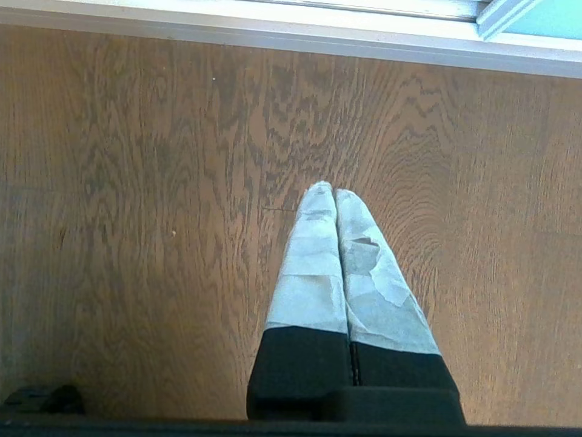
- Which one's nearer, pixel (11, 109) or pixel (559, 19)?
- pixel (559, 19)
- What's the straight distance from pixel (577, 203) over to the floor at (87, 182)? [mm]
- approximately 732 mm
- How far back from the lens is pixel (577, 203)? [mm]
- approximately 580 mm
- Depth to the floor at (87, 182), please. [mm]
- approximately 569 mm
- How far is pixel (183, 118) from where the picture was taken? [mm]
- approximately 562 mm
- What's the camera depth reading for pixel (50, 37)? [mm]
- approximately 551 mm
